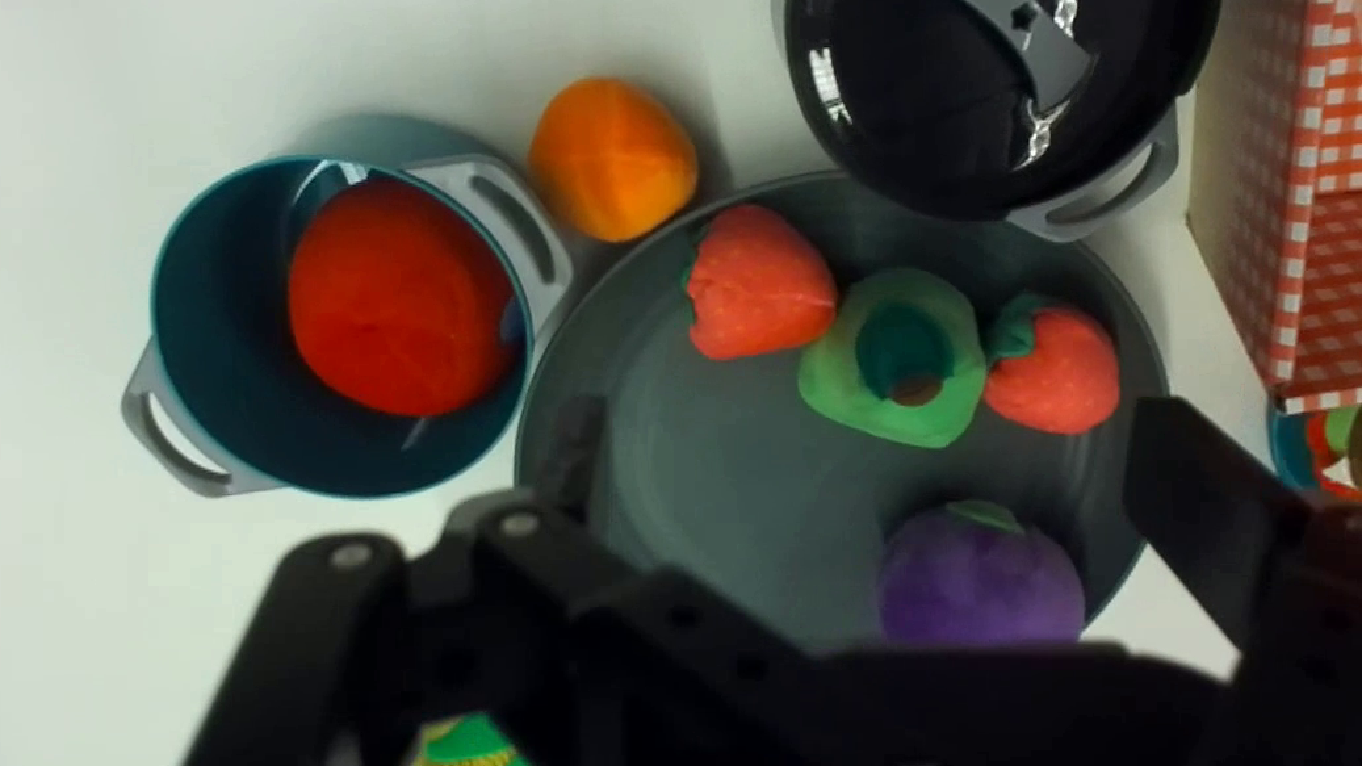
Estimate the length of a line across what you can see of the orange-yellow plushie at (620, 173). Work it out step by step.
Actual span: about 5.5 cm
Edges: (563, 89), (656, 226)
Apparent span = sqrt((656 - 563)^2 + (226 - 89)^2) = 166 px
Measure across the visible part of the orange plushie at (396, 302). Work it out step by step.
Actual span: about 7.7 cm
Edges: (304, 231), (498, 382)
Apparent span = sqrt((498 - 304)^2 + (382 - 231)^2) = 246 px
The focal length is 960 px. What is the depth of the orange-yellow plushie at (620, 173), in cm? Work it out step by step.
Distance from the camera = focal length * actual span / apparent span = 960 * 5.5 / 166 = 31.8 cm
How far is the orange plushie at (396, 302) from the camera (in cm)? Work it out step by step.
Distance from the camera = focal length * actual span / apparent span = 960 * 7.7 / 246 = 30.0 cm
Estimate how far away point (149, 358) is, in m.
0.29
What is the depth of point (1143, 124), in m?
0.27
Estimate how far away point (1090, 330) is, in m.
0.33
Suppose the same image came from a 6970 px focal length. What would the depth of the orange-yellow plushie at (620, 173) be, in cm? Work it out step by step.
Distance from the camera = focal length * actual span / apparent span = 6970 * 5.5 / 166 = 230.9 cm
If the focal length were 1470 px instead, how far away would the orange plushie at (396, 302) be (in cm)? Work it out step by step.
Distance from the camera = focal length * actual span / apparent span = 1470 * 7.7 / 246 = 46.0 cm
